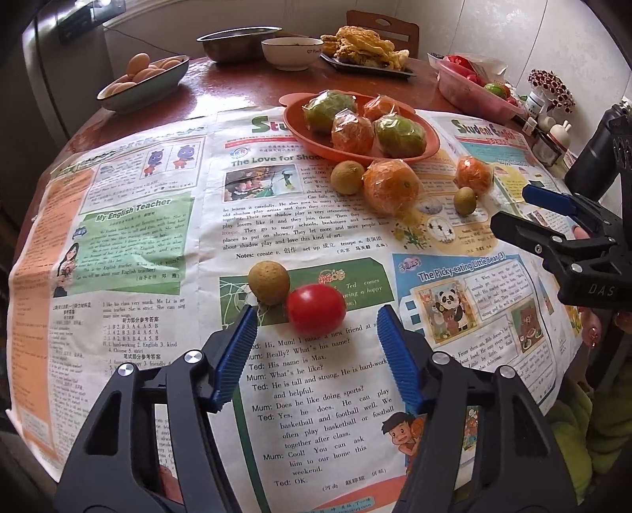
Question: Taking depth into account, what's the distance between the salmon-coloured plate near (295, 113) and the red tomato near (316, 309), in cm?
Answer: Somewhere around 19.3 cm.

Question: How far do you reckon the orange fruit near (391, 186) is from the steel bowl near (240, 50), in cm?
Answer: Estimated: 45.2 cm.

Question: For this image, determine the depth of the orange fruit near (391, 186). Use cm.
Answer: The orange fruit near (391, 186) sits about 15.0 cm away.

Question: Determine whether the red tomato near (316, 309) is narrower than 6 cm.
Answer: Yep.

